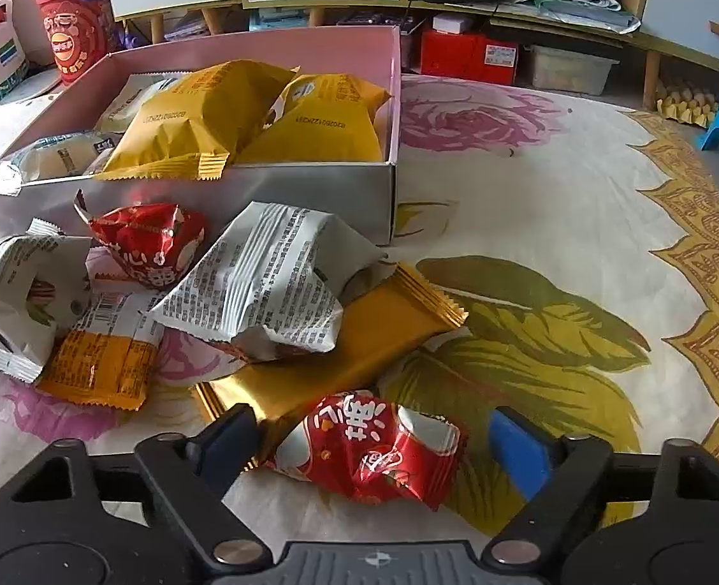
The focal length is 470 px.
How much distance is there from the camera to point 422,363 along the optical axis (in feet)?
0.592

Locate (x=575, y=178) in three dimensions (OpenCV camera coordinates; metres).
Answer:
(0.130, -0.070, 0.260)

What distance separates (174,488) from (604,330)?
182mm

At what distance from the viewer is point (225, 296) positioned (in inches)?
6.35

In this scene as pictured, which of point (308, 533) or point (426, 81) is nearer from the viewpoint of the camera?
point (308, 533)

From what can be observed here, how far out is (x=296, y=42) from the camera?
1.065 ft

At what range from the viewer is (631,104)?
98.8 centimetres

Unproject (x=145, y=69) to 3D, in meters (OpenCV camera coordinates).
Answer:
(-0.183, -0.188, 0.340)

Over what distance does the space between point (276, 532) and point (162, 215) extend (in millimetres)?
133

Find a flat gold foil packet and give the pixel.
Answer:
(327, 359)

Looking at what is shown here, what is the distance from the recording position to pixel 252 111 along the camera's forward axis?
22.3 centimetres

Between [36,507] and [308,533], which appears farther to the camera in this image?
[308,533]

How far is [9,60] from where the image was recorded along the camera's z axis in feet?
3.867

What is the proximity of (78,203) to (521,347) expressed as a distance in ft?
0.671

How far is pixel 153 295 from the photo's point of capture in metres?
0.196

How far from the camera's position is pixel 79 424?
163 millimetres

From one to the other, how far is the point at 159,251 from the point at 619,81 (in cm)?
127.8

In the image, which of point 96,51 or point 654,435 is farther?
point 96,51
